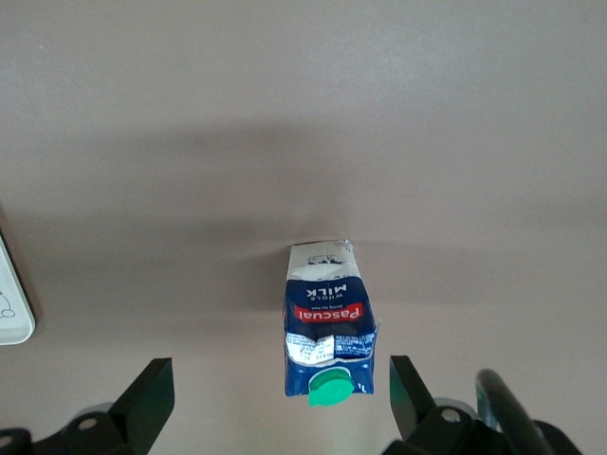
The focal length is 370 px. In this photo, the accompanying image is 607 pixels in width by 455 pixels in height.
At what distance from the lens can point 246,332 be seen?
1.641 ft

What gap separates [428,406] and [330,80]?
345 millimetres

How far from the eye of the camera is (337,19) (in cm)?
36.5

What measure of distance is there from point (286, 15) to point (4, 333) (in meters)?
0.555

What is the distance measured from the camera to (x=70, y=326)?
1.661 feet

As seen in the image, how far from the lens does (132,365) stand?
20.75 inches

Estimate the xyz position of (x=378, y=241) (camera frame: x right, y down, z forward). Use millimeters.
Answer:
(89, 15, 447)

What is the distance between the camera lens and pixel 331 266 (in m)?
0.367

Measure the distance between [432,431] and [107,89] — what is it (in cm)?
43.9

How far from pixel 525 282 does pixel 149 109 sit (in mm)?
495

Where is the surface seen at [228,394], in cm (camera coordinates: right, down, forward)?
(-11.5, 24.6, 54.1)

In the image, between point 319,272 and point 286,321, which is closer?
point 286,321

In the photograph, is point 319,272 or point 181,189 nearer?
point 319,272

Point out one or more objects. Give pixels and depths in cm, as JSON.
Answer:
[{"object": "milk", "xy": [327, 323], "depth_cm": 27.6}, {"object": "tray", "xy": [10, 313], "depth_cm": 49.3}]

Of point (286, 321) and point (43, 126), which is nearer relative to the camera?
point (286, 321)

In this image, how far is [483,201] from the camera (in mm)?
425

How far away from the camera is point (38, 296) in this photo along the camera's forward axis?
49.0 centimetres

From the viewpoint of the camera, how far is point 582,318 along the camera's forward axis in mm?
477
